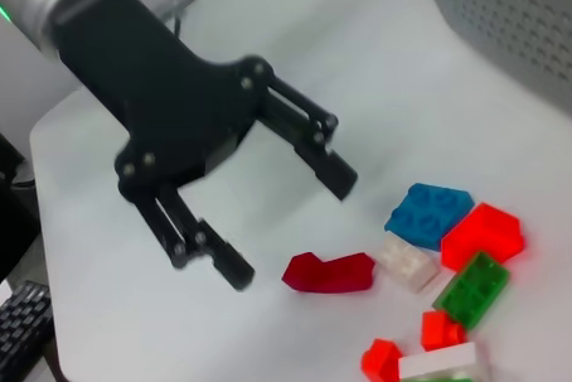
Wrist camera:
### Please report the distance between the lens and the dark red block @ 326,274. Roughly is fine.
39 centimetres

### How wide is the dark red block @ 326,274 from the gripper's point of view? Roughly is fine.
2 centimetres

